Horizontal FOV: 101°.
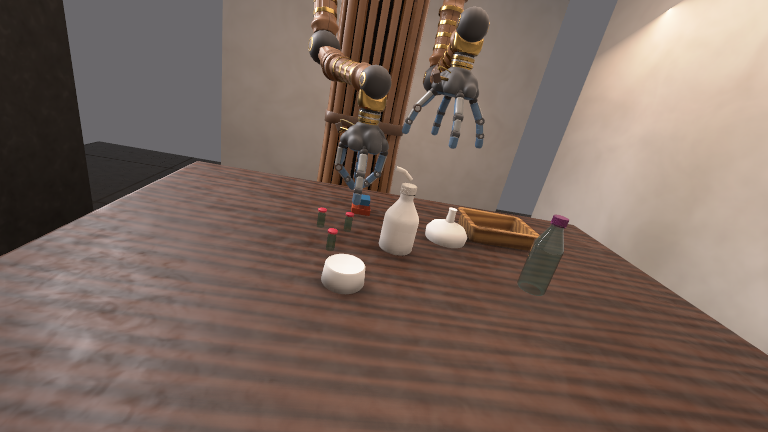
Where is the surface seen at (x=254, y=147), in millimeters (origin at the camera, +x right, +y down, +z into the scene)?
(-1343, -711, 3329)

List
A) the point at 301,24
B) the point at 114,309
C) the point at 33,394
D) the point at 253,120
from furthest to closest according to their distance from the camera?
1. the point at 253,120
2. the point at 301,24
3. the point at 114,309
4. the point at 33,394

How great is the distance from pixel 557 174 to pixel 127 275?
2652 millimetres

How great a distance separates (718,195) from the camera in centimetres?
139.6

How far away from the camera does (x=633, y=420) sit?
522 millimetres

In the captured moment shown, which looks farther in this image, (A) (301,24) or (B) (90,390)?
(A) (301,24)

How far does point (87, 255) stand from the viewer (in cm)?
62.7

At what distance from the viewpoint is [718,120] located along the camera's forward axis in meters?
1.442

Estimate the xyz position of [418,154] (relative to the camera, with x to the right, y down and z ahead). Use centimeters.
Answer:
(37.3, -66.6, 347.3)

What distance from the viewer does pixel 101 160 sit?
3.080 meters

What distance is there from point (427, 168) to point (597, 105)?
1.686 m

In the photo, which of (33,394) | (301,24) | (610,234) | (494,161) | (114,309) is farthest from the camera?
(494,161)

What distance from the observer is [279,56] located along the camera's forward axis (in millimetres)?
3024

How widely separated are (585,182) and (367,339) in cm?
217.7

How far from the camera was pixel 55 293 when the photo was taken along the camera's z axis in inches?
20.70

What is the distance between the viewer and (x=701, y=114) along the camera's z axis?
1517mm

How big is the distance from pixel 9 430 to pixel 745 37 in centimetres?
244.2

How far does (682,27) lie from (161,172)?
4014 mm

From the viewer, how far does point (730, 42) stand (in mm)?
1444

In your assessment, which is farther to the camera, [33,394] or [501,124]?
[501,124]

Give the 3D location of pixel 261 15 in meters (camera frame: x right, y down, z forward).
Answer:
(-1.103, -1.805, 2.890)

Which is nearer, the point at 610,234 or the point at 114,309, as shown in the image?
the point at 114,309

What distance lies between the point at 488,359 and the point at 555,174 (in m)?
2.311
